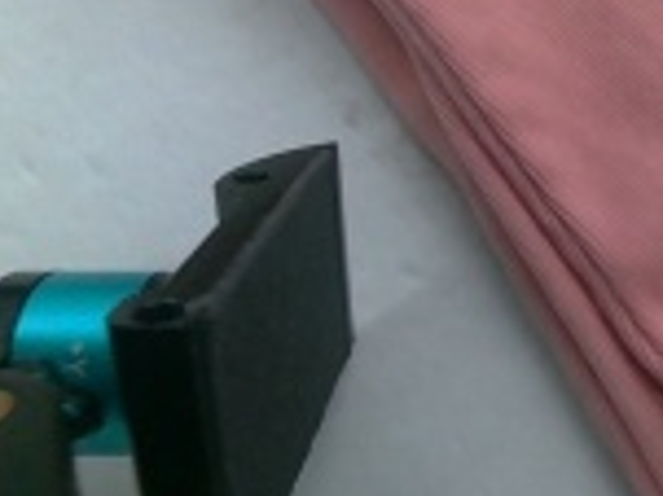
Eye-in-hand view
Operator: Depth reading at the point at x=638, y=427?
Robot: 0.085 m
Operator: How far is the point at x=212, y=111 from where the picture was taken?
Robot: 0.120 m
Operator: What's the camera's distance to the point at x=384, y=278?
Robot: 0.109 m
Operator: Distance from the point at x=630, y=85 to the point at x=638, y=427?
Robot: 0.034 m
